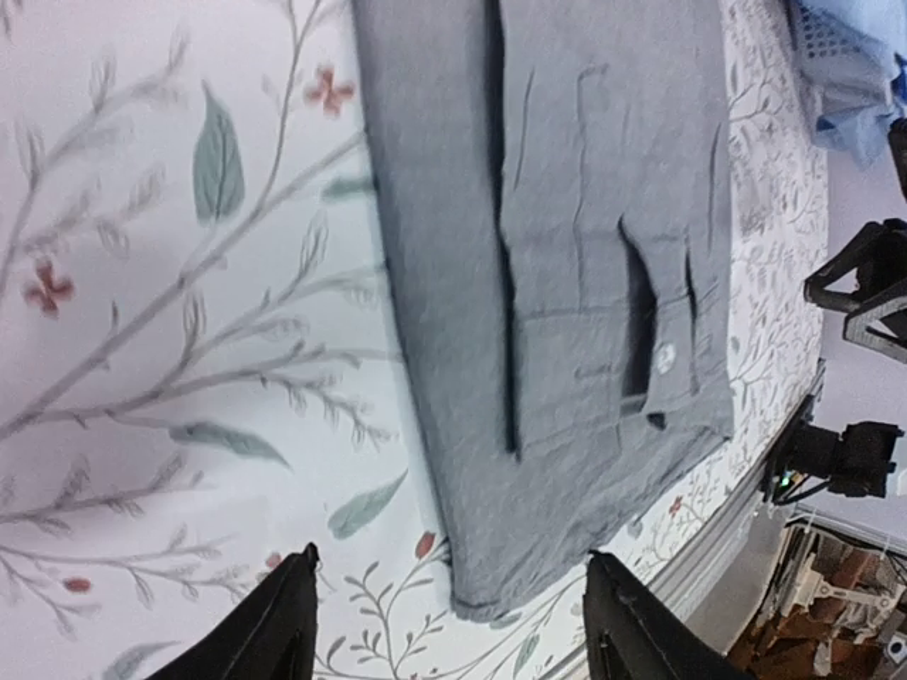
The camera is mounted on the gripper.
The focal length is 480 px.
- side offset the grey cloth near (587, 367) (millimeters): right by 54
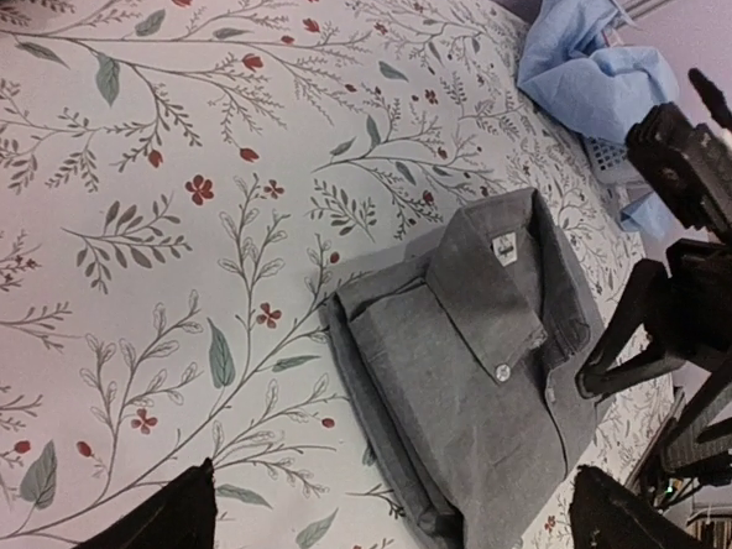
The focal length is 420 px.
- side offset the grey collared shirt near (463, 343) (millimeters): right by 45
